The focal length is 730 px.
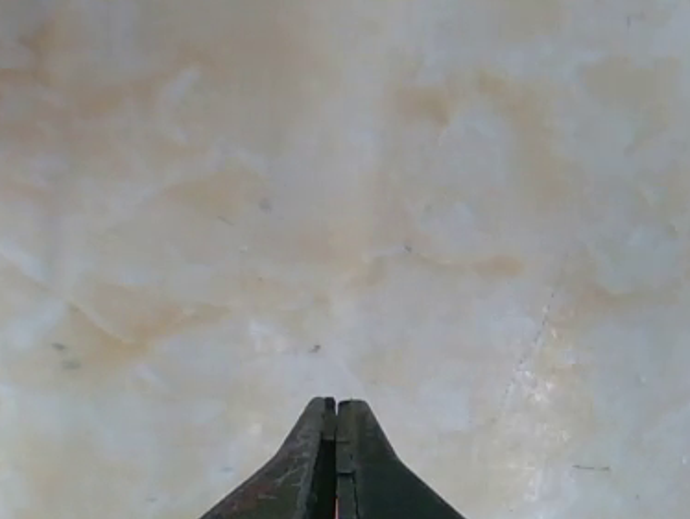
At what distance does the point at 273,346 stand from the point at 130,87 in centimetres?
9.8

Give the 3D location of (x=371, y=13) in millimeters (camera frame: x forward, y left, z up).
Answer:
(238, -9, 78)

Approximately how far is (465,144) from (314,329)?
80 mm

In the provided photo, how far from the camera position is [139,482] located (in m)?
0.25

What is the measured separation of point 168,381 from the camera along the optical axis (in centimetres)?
25.1

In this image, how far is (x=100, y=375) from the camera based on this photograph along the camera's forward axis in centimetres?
25.2

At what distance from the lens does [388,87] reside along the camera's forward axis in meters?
0.24

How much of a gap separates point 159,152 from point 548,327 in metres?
0.14

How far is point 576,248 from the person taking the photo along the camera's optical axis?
0.790 feet

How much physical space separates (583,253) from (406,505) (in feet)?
0.56

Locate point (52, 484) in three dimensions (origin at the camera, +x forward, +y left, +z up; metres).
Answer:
(0.256, 0.105, -0.081)

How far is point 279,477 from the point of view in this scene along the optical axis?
0.322 feet

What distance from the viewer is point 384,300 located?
24.5 centimetres

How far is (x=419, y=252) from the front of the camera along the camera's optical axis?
0.798 ft

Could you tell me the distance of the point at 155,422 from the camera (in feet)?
0.83

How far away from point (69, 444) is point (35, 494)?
2.3 cm

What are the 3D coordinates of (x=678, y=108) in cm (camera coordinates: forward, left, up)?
(23.6, -10.8, 4.9)

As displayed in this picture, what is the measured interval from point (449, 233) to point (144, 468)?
5.32 inches
